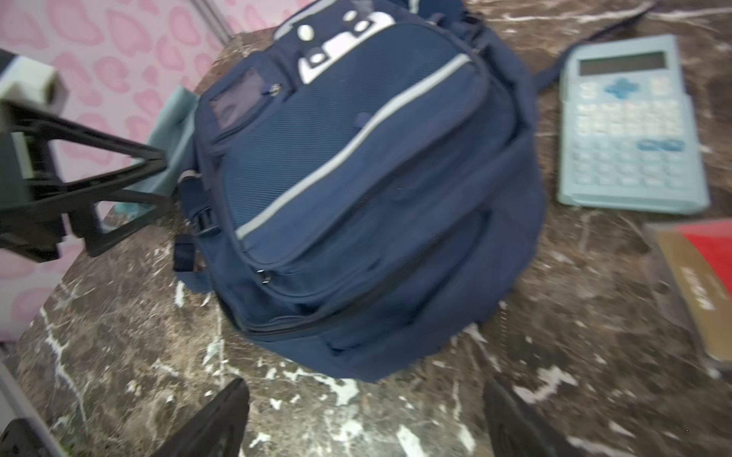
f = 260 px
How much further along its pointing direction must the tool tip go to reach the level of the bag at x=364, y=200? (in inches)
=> 4.6
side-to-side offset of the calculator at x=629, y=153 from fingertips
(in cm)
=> right 20.6
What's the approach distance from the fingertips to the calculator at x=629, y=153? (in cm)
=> 13.6
